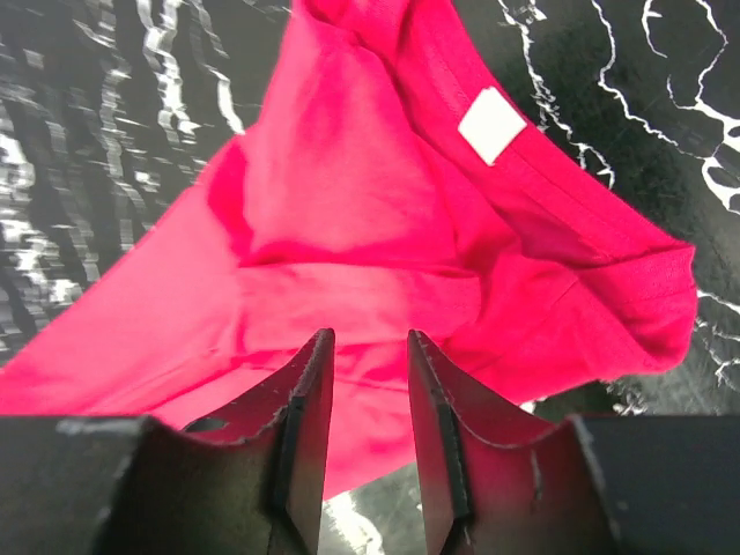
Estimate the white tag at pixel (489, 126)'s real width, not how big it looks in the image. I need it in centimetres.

Approximately 2.6 cm.

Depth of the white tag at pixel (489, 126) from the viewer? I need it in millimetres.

The camera is 218 mm from the white tag at pixel (489, 126).

